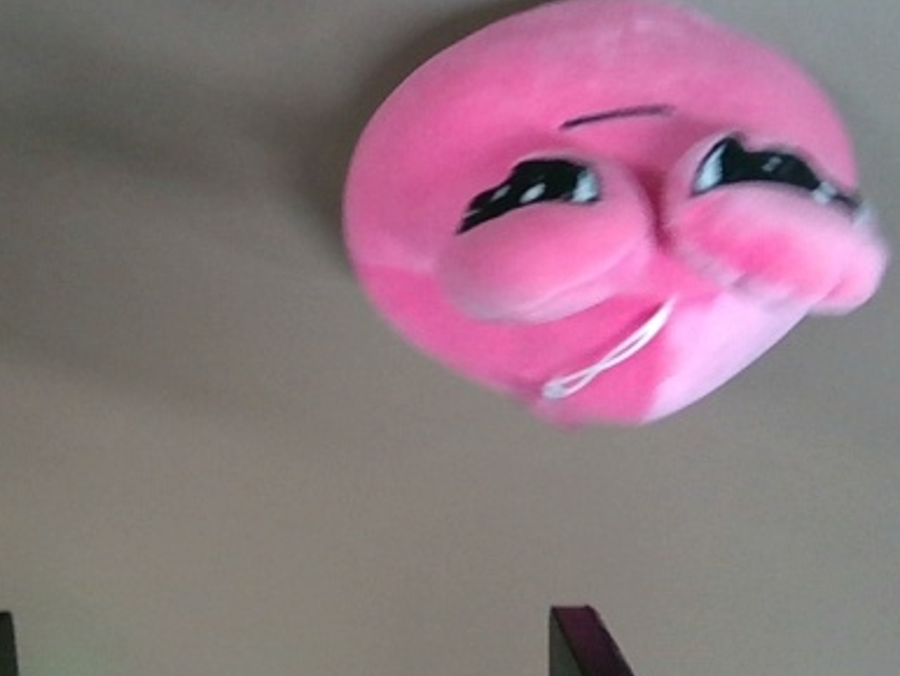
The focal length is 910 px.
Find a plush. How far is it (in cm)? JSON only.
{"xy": [601, 199], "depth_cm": 23.5}
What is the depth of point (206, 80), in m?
0.407
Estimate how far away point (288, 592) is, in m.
0.535
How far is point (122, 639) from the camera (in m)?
0.565
